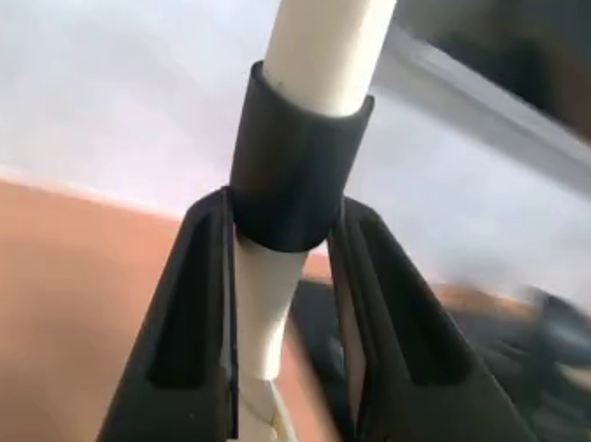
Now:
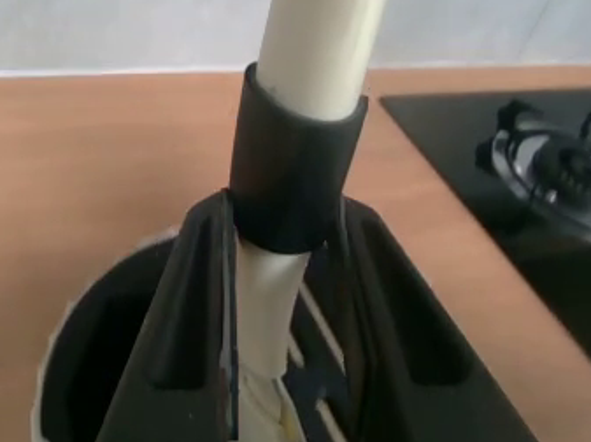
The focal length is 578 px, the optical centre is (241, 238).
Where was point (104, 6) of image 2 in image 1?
[72, 131]
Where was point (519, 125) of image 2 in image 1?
hidden
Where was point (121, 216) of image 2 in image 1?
[46, 332]
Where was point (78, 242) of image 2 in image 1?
[5, 351]
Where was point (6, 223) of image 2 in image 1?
out of view
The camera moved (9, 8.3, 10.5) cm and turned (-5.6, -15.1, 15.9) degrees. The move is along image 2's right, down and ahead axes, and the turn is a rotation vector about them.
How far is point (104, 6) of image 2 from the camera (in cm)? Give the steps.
Same point in image 1: (72, 131)
Lens distortion: small
Corrected for the turn = (72, 131) rotated by (5.6, 15.1, -15.9) degrees = (196, 107)
Shift in y = 107 - 6 = 101 px
Pixels from centre = 107 - 238 = -131 px
Depth = (focal length * move down - pixels from centre * move ahead) / shift = (578 * 8.3 - (-131) * 10.5) / 101 = (4797.4 - (-1375.5)) / 101 = 6172.9 / 101 = 61.1 cm
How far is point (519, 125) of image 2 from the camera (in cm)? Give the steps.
Same point in image 1: hidden, so can't triangulate
Depth ~ 59.5 cm
